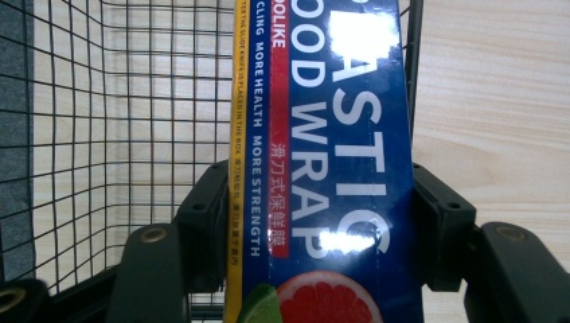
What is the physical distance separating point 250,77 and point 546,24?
0.212 metres

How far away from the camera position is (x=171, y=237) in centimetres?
6.5

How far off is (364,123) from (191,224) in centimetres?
5.0

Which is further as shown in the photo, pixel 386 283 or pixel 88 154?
pixel 88 154

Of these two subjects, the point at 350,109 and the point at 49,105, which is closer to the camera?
the point at 350,109

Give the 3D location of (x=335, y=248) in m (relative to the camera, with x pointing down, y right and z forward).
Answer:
(0.021, 0.012, 0.071)

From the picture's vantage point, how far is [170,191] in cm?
18.2

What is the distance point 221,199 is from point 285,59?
0.041m

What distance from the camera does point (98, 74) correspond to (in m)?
0.170

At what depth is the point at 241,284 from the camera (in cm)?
7.0

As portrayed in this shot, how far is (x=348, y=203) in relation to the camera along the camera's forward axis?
7.3cm

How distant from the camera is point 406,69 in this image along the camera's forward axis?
0.306ft

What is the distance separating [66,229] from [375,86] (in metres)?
0.195

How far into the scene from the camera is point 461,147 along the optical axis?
188mm

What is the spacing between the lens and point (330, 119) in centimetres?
7.7

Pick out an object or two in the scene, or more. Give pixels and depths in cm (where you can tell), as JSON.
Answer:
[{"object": "blue plastic food wrap box", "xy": [336, 133], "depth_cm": 7.6}, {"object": "black wire basket", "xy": [100, 133]}]

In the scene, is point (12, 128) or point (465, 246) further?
point (12, 128)

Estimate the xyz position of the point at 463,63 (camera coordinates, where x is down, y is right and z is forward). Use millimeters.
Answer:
(-62, 112, 182)
